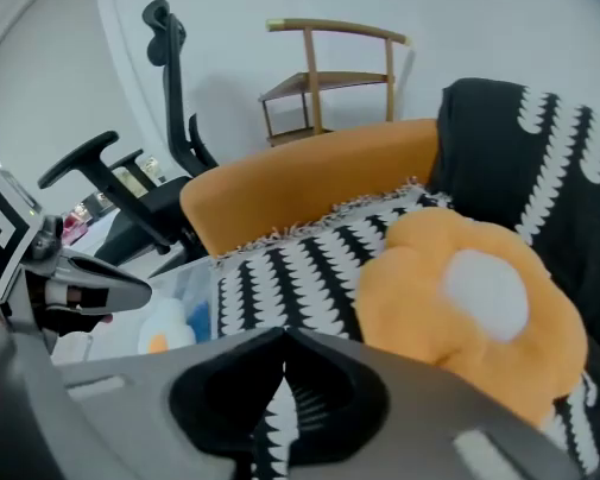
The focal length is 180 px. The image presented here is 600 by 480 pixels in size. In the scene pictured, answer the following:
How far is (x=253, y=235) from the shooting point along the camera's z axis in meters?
0.333

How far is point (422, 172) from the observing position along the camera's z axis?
0.356m

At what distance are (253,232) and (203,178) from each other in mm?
132

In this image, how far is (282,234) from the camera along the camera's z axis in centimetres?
34.1

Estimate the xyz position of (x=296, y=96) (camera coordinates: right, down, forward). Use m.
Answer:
(-0.007, -0.805, 0.860)

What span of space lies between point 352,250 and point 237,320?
21.5 cm

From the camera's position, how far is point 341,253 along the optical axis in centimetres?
29.5

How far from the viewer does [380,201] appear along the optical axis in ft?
1.168

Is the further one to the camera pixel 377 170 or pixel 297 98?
pixel 297 98

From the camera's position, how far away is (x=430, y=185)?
0.371 meters

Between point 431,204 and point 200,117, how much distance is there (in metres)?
1.131

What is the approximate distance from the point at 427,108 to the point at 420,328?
0.580 m

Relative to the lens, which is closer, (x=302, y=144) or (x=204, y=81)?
(x=302, y=144)

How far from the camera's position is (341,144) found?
0.298 metres

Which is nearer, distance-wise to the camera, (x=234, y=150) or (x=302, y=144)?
(x=302, y=144)

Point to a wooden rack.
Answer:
(338, 65)

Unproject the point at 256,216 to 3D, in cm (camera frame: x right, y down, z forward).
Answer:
(-7.8, -4.2, 31.4)

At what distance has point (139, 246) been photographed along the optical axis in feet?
1.466
